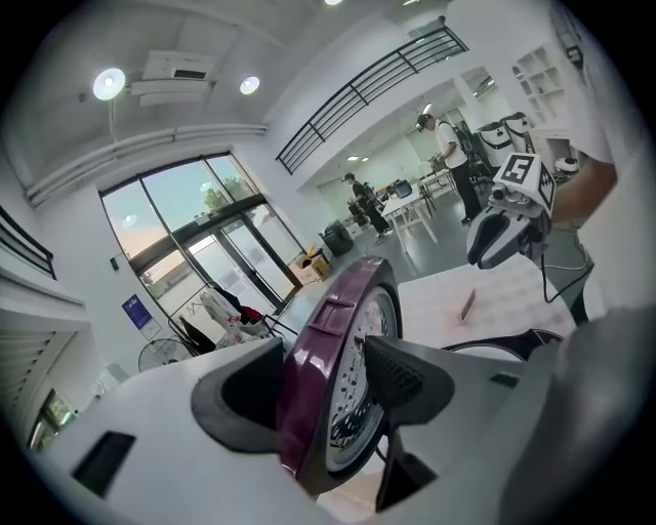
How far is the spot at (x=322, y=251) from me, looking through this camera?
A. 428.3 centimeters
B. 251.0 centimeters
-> A
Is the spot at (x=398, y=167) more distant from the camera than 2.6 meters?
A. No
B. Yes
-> B
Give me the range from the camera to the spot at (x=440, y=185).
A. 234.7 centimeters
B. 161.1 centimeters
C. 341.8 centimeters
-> C
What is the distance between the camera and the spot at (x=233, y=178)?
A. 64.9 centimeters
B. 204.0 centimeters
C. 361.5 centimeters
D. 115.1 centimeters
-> C
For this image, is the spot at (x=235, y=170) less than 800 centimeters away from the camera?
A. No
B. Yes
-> B
